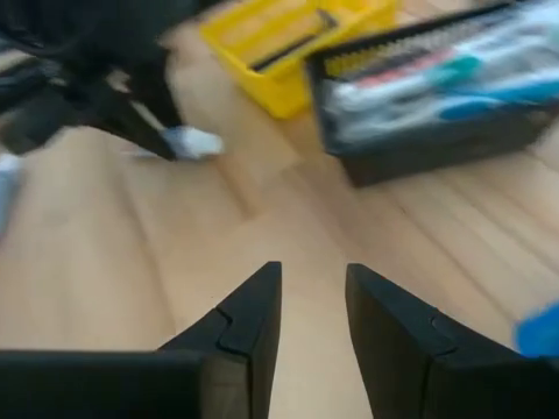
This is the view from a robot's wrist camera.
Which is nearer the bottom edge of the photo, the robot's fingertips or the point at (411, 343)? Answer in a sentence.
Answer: The point at (411, 343) is nearer the bottom of the photo than the robot's fingertips.
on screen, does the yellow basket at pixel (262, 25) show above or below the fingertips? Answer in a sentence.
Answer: In the photo, the yellow basket at pixel (262, 25) is above the fingertips.
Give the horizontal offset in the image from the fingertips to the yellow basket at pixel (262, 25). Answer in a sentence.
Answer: The sideways correction needed to align the end effector with the yellow basket is 32 mm to the left.
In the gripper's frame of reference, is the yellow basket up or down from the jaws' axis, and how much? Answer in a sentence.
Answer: Seen from the wrist camera, the yellow basket sits off the gripper axis vertically, at 97 mm up.
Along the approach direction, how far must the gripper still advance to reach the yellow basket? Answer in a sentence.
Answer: The fingertips would come level with the yellow basket after a forward move of 311 mm.
